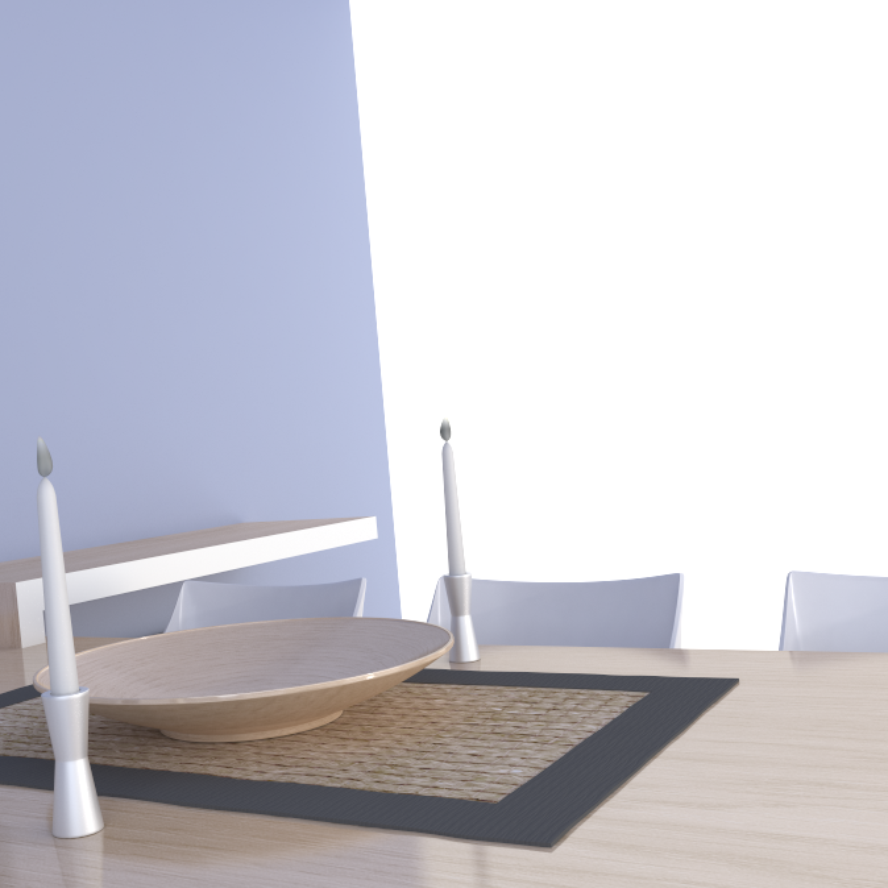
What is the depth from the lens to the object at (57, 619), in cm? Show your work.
Edges: (42, 439), (72, 837)
Physical size across the line of sight ≈ 34.9 cm
Apparent size = √((72 − 42)² + (837 − 439)²) = 399 px
Focal length ≈ 1170 px
Distance from the camera = focal length × physical size ÷ apparent size = 1170 × 34.9 ÷ 399 = 102.3 cm
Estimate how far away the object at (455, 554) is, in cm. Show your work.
Edges: (448, 420), (463, 662)
Physical size across the line of sight ≈ 34.3 cm
Apparent size = √((463 − 448)² + (662 − 420)²) = 242 px
Distance from the camera = focal length × physical size ÷ apparent size = 1170 × 34.3 ÷ 242 = 165.8 cm
